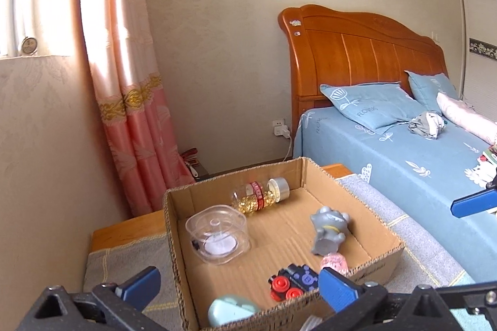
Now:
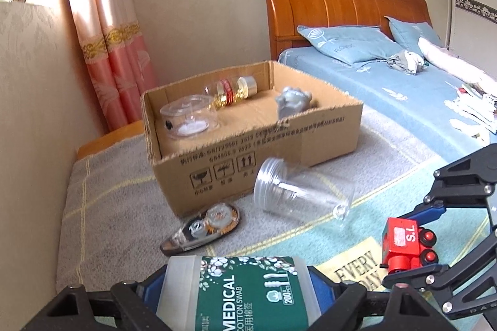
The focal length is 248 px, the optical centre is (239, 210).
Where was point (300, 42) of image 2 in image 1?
[322, 102]
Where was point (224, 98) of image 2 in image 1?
[254, 203]
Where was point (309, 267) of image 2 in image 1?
out of view
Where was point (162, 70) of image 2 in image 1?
[181, 124]
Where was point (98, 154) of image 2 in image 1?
[116, 251]
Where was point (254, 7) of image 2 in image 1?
[277, 62]
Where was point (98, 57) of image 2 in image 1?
[116, 120]
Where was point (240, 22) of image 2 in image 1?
[263, 78]
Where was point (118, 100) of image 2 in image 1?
[136, 169]
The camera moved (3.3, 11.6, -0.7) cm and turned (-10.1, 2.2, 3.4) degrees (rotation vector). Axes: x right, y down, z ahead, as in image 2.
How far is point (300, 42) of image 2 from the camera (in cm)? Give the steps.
Same point in image 1: (322, 102)
Lens distortion: too large to triangulate
Depth ≈ 115.0 cm
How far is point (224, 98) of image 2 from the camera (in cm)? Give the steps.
Same point in image 1: (254, 203)
Lens distortion: too large to triangulate
Depth ≈ 39.4 cm
